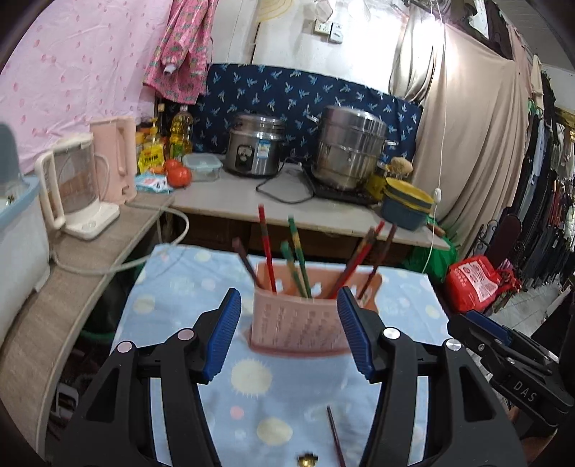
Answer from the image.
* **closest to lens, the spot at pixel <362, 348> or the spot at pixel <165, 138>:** The spot at pixel <362, 348>.
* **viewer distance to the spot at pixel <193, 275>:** 0.43 m.
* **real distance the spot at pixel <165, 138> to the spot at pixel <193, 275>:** 0.73 m.
